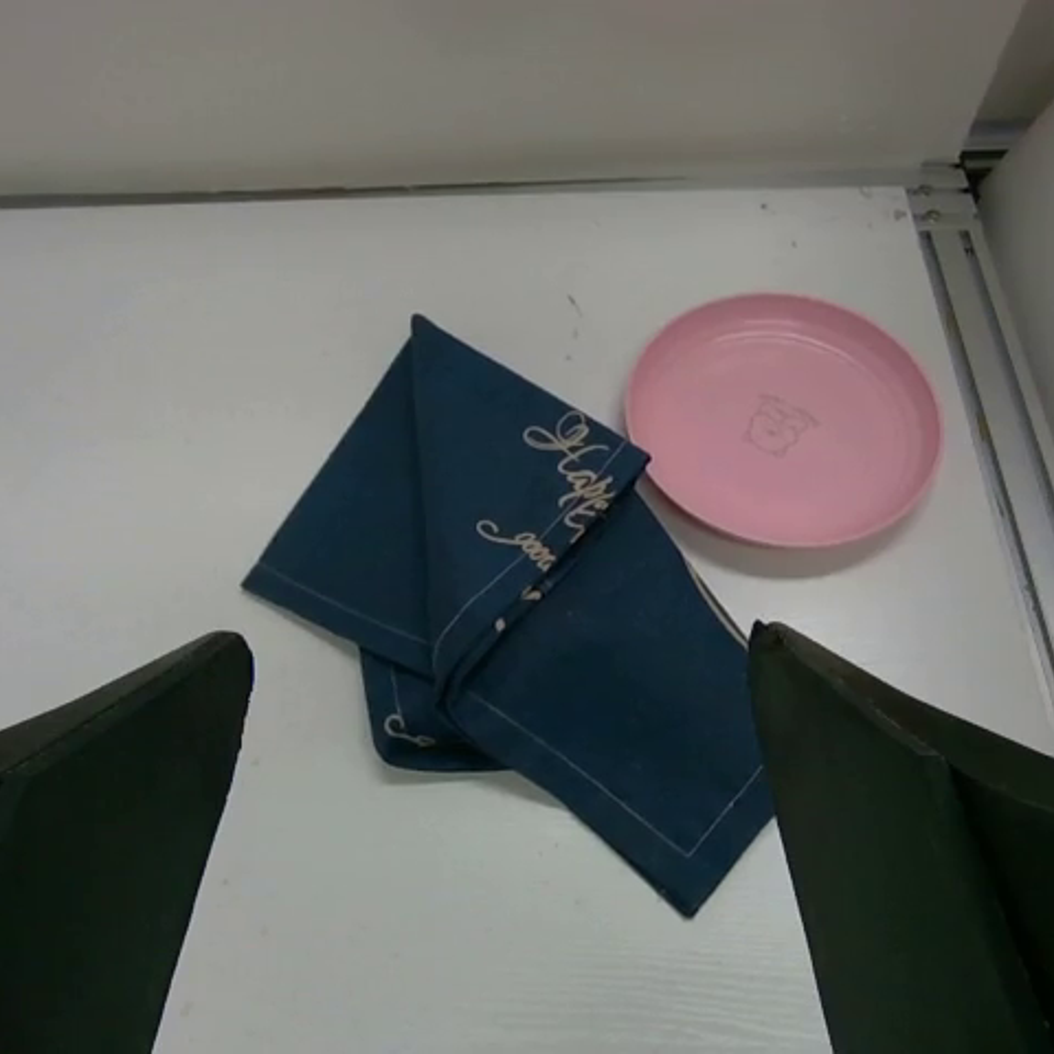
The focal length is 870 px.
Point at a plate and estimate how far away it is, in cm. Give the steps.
Pixel: (789, 422)
Edges: (626, 420), (940, 420)
Size in pixels = 940 - 626 = 314 px
Actual size ≈ 20.0 cm
Depth = focal length · actual size / size in pixels = 870 · 20.0 / 314 = 55.4 cm
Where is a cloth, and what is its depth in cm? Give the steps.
Pixel: (475, 539)
Edges: (462, 769), (638, 496)
Size in pixels = √((638 - 462)² + (769 - 496)²) = 325 px
Actual size ≈ 18.3 cm
Depth = focal length · actual size / size in pixels = 870 · 18.3 / 325 = 49.0 cm
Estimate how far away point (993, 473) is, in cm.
55.4
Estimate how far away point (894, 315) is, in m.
0.612
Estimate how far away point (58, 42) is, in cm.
62.0
